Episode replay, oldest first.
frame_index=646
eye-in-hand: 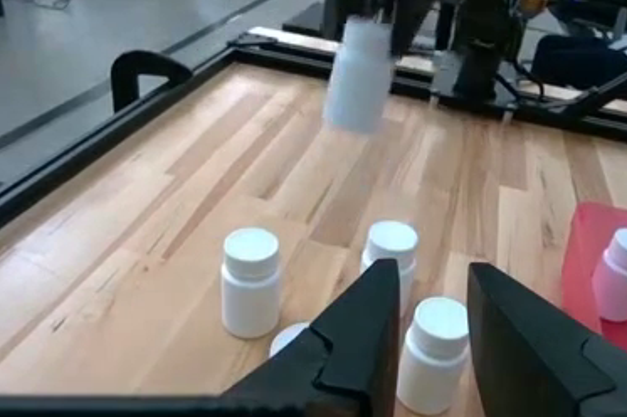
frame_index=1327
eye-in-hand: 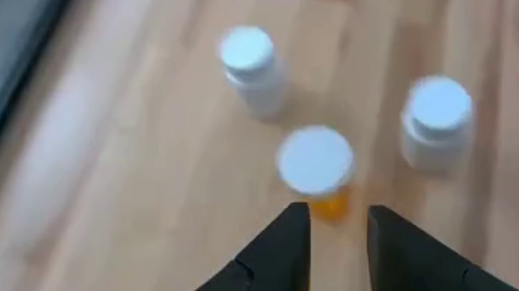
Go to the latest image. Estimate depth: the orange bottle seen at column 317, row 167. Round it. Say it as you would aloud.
twenty-seven centimetres

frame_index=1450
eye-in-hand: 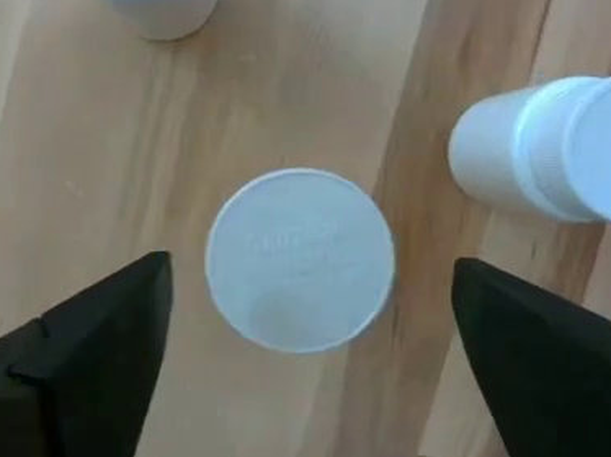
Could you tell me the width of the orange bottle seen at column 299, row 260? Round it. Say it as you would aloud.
four centimetres

